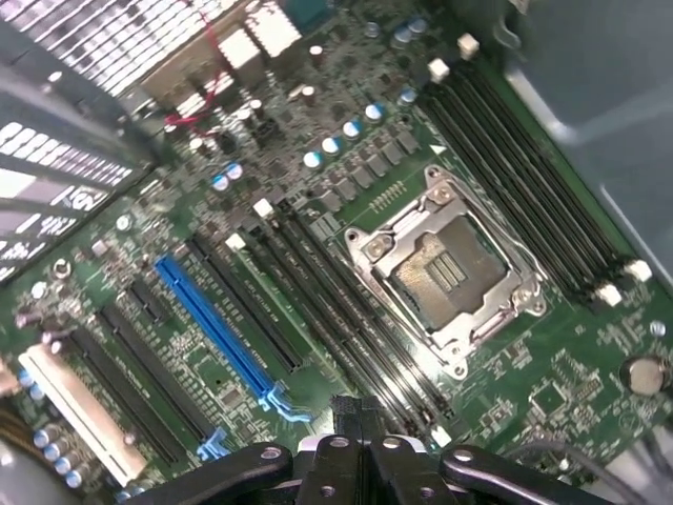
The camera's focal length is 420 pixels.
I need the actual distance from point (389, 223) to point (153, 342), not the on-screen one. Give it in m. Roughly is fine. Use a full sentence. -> The direct distance between point (389, 223) and point (153, 342) works out to 0.14 meters.
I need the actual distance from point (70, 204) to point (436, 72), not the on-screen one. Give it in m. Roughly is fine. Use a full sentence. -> The direct distance between point (70, 204) and point (436, 72) works out to 0.19 meters.
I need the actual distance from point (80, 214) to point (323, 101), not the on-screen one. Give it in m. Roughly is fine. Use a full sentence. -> The direct distance between point (80, 214) and point (323, 101) works out to 0.14 meters.
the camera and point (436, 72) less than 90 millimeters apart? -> no
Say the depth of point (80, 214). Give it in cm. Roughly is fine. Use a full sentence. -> Looking through the camera, point (80, 214) is about 21 centimeters away.
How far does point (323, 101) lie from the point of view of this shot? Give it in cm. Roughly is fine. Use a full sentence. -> Relative to the camera, point (323, 101) sits at a depth of 22 centimeters.
